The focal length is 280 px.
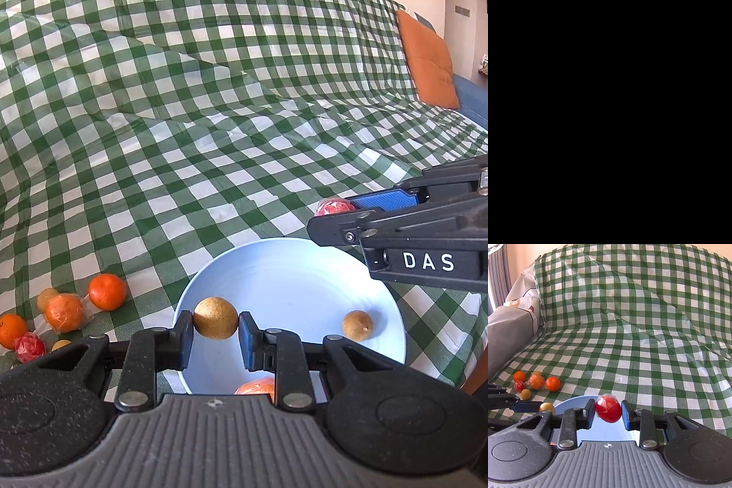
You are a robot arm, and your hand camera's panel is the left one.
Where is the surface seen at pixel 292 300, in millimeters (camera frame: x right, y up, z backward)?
(46, -53, -258)

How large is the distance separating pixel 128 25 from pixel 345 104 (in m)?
0.537

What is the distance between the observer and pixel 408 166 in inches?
16.33

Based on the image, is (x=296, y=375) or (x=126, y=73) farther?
(x=126, y=73)

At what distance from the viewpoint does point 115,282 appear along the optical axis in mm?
246

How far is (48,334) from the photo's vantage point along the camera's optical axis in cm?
21.7

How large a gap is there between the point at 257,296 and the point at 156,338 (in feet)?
0.556

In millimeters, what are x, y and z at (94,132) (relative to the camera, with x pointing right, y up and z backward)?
(-263, 201, -417)

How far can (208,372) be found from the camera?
205 mm

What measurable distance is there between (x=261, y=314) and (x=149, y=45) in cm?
50.3

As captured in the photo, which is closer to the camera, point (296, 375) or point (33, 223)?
point (296, 375)

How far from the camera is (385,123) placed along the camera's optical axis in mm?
585

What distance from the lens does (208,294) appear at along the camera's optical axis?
0.249m

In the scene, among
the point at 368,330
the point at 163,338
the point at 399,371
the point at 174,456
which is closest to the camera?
the point at 174,456

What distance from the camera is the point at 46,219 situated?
0.336 metres

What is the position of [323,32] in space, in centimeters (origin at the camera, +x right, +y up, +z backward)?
(23.4, 57.8, -58.6)

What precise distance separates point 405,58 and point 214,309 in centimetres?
116.4

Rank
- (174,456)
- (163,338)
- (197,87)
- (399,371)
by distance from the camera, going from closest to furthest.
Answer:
(174,456), (399,371), (163,338), (197,87)

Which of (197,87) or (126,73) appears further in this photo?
(197,87)

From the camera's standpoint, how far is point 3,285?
0.250 meters

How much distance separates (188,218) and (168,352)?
26.2 centimetres

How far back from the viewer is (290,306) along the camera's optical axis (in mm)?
254

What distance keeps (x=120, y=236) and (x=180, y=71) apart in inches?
14.45
